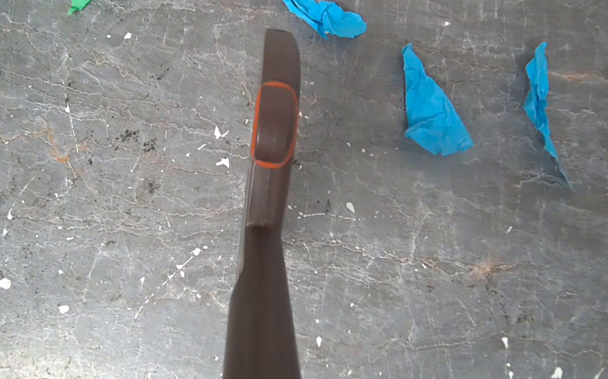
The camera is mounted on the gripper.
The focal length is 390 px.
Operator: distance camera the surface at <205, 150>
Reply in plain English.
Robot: Roughly 31.7 cm from the viewpoint.
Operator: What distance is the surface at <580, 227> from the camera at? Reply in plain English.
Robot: The depth is 34.7 cm.
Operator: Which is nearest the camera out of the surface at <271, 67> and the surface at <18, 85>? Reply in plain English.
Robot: The surface at <271, 67> is closer to the camera.
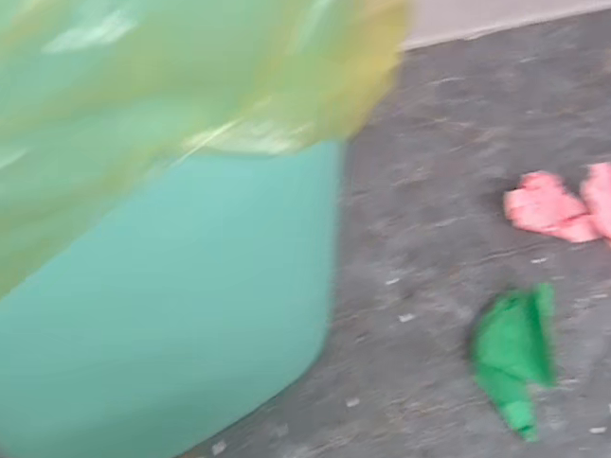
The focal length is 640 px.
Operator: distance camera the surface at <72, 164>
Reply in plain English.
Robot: Roughly 13.8 cm from the viewpoint.
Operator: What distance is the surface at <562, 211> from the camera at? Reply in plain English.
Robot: The depth is 38.6 cm.
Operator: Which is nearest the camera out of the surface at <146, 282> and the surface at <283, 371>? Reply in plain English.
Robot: The surface at <146, 282> is closer to the camera.
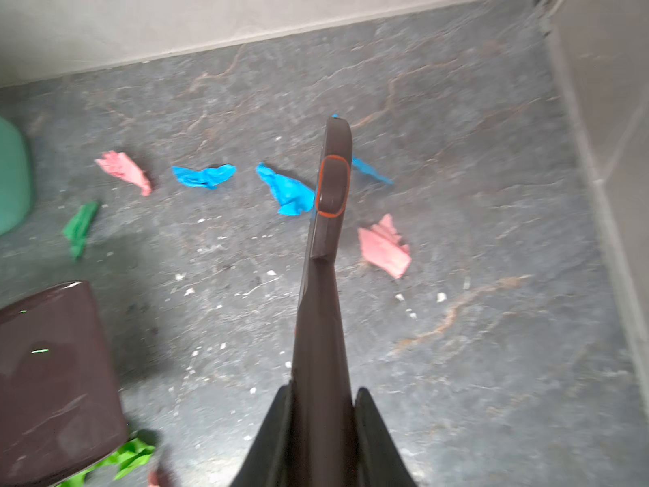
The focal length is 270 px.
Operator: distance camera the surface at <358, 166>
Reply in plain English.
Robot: Roughly 35.1 cm from the viewpoint.
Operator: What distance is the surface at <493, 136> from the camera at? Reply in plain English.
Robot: The depth is 34.7 cm.
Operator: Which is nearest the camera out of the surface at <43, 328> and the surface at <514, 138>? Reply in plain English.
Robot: The surface at <43, 328> is closer to the camera.
